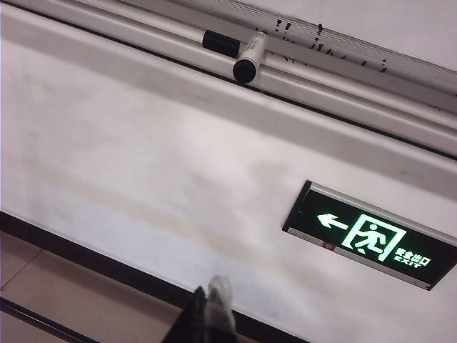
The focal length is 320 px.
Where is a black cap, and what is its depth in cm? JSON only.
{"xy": [240, 71], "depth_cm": 23.4}
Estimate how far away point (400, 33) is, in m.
0.276
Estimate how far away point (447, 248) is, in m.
0.580
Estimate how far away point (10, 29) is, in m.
0.526
